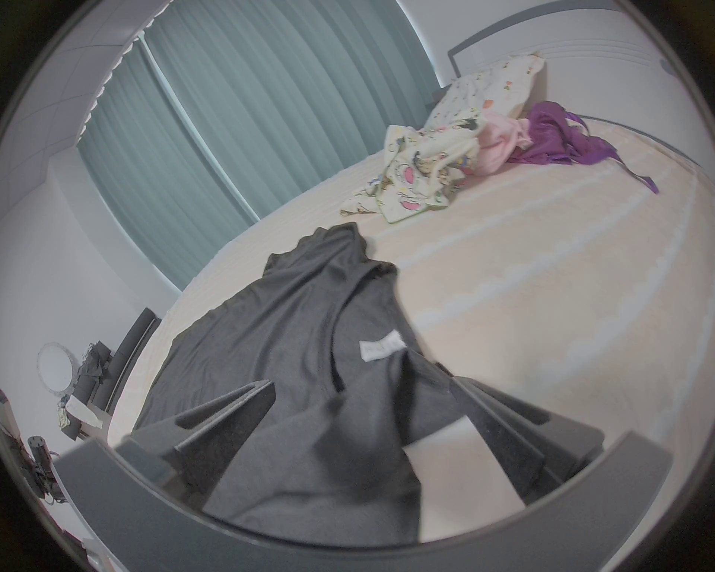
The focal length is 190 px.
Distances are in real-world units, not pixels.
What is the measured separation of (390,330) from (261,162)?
1674 mm

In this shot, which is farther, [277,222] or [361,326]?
[277,222]

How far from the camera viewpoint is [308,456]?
0.10 meters

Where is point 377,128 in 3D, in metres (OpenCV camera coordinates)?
(0.150, -1.176, 1.188)

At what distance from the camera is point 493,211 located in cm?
19.3

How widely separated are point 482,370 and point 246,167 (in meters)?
1.79

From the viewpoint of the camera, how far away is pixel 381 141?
1257 millimetres

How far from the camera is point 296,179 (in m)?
1.38

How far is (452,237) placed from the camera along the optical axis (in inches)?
7.67

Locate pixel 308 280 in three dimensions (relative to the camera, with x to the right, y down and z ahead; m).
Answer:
(-0.061, -0.007, 0.242)

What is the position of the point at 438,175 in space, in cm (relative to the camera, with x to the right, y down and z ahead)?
(10.9, -14.7, 22.5)

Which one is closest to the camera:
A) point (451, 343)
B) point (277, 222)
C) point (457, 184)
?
point (451, 343)

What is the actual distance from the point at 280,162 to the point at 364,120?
70.6 centimetres

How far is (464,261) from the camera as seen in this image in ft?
0.54

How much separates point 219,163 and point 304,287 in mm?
1728

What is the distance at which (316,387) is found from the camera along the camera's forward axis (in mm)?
136

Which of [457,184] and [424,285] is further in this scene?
[457,184]

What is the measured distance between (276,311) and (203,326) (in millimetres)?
237

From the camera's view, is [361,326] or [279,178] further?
[279,178]

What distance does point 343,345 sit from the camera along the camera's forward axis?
0.16 metres

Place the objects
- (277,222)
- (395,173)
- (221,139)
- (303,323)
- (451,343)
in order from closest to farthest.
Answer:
(451,343) → (303,323) → (395,173) → (277,222) → (221,139)

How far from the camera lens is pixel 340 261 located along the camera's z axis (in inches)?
8.55
